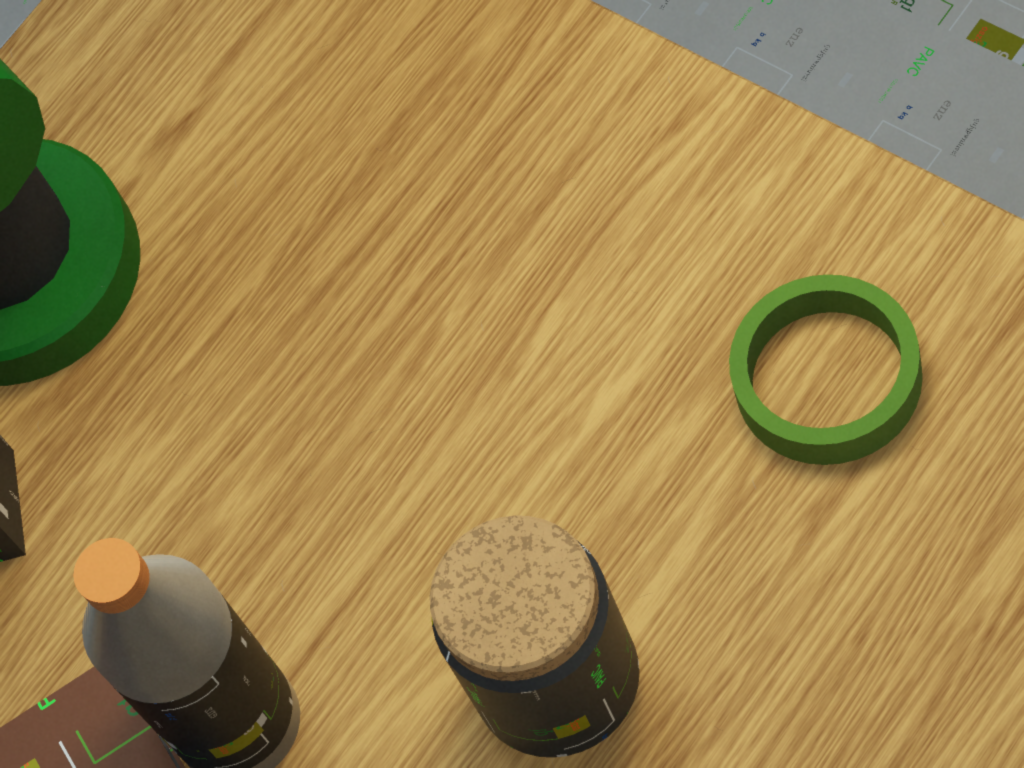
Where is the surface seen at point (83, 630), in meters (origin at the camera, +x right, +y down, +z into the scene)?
(-0.193, 0.111, 1.229)

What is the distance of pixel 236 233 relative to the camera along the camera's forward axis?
147.7cm

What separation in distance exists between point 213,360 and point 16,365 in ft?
0.339

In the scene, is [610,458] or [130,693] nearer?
[130,693]

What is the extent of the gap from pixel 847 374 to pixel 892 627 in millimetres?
137

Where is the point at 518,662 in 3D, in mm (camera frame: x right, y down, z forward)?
(3, 123, 1208)

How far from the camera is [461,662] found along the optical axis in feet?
4.012

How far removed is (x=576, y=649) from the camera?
1.217 m

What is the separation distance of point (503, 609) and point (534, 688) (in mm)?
38

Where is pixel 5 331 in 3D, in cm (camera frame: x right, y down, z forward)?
(-26.7, -2.8, 143.6)

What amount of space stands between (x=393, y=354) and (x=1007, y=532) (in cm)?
33.2

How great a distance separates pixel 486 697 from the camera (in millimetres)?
1241

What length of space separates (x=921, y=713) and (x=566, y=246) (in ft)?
1.042

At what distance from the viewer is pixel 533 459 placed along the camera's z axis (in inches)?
54.40

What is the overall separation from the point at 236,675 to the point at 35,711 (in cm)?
13.7

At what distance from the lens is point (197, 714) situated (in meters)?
1.251

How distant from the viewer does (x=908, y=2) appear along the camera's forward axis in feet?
7.843

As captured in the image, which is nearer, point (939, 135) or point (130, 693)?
point (130, 693)

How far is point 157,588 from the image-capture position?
3.921 feet

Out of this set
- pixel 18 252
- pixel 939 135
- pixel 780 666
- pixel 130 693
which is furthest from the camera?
pixel 939 135

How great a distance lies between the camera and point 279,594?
4.516 ft

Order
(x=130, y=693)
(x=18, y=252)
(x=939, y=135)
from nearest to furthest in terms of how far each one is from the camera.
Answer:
(x=130, y=693) → (x=18, y=252) → (x=939, y=135)
